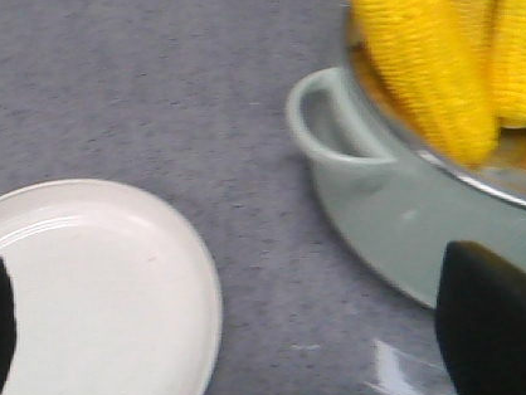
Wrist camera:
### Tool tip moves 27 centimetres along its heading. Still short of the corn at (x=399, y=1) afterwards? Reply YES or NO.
NO.

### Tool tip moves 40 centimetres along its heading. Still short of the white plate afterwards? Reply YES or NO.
NO.

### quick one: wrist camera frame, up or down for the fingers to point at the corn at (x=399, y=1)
Up.

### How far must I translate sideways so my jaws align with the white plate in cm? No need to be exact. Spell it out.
Seven centimetres to the left.

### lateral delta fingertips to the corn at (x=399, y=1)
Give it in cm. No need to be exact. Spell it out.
Nine centimetres to the right.

